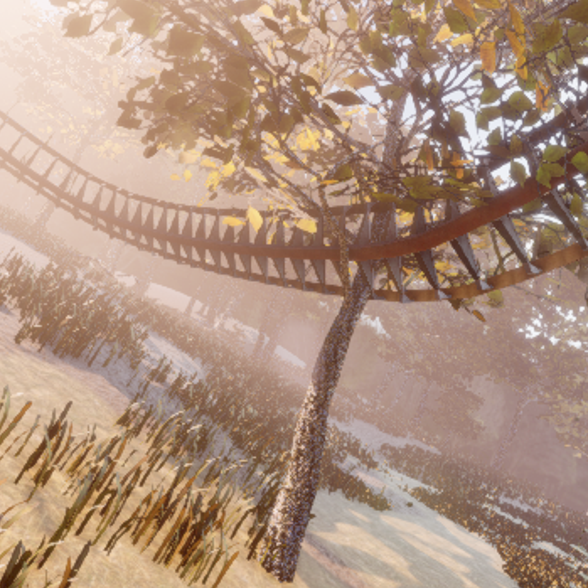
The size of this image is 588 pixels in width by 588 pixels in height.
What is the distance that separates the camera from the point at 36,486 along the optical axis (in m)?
8.25

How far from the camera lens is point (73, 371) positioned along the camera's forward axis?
1521 cm

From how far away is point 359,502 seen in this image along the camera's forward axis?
23789 millimetres

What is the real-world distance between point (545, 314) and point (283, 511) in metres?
56.7

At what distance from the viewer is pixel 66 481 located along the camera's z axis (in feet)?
29.0

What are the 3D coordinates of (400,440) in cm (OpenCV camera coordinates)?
(1069, 1495, 6033)

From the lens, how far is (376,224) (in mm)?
13261

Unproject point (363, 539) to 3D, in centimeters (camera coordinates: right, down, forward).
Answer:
(209, 784, 1886)

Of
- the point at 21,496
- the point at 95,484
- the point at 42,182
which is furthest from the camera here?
the point at 42,182

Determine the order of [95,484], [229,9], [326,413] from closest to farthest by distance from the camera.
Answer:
[95,484] < [229,9] < [326,413]

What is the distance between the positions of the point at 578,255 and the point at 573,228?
0.61 meters

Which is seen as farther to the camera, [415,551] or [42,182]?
[42,182]

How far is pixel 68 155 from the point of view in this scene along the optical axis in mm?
65254

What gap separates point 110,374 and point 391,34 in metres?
14.1

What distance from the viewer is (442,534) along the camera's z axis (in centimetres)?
2470

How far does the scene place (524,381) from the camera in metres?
58.9

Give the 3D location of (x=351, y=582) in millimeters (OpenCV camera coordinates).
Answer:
(1304, 7073, 14571)

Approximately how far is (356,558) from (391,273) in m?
9.28

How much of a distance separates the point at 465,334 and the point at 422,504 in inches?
1595

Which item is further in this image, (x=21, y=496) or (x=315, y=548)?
(x=315, y=548)

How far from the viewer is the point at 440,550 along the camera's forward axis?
22.1 meters

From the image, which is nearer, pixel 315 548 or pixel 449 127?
pixel 449 127

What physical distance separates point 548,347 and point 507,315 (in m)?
7.89
